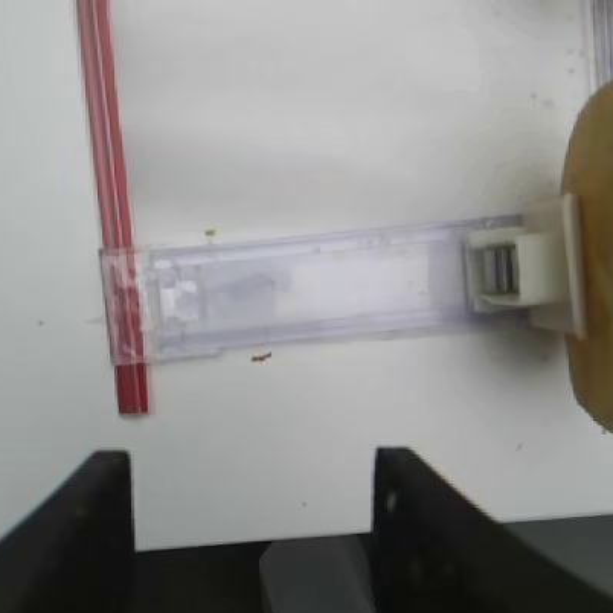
* **the red strip lateral position vs fingertips:** 45 millimetres left.
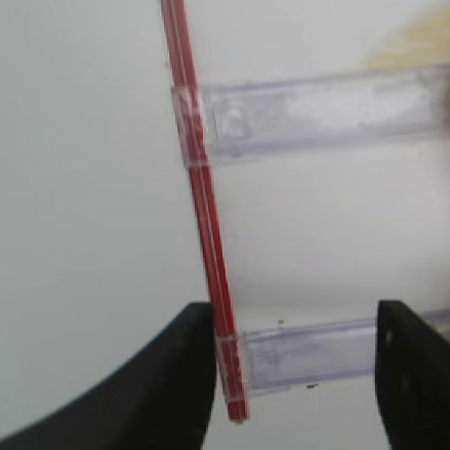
* **the red strip lateral position vs fingertips:** 49 millimetres left.
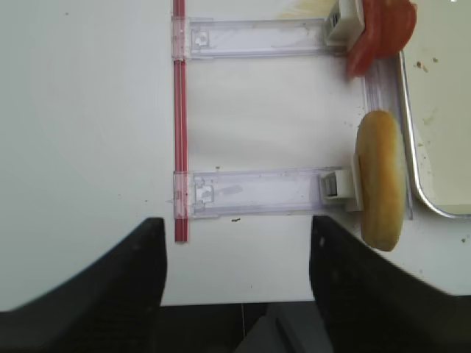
* **the red strip located at x=184, y=163 lateral position vs fingertips:** 43 millimetres left.
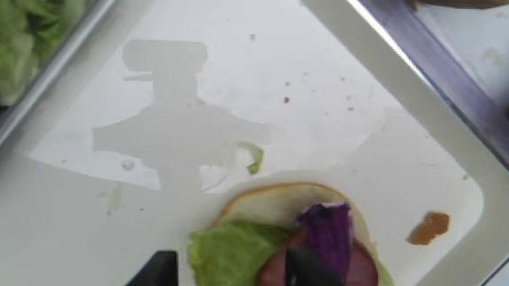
* **the red-brown slice located at x=362, y=277 lateral position vs fingertips:** 67 millimetres right.
